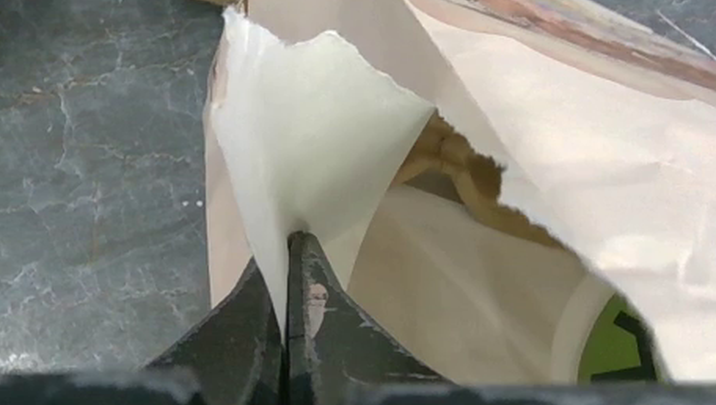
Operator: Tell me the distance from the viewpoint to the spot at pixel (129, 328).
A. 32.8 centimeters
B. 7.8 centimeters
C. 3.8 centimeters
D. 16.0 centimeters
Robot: A
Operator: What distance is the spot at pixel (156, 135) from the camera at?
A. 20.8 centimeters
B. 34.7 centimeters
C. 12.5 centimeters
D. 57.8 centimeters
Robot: B
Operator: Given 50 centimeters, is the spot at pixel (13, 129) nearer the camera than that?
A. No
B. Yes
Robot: B
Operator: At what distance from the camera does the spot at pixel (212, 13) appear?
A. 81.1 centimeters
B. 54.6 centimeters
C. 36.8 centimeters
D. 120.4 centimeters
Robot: C
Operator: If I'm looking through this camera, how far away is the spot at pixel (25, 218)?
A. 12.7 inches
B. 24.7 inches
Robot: A
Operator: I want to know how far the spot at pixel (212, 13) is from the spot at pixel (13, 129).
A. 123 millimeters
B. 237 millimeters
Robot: A
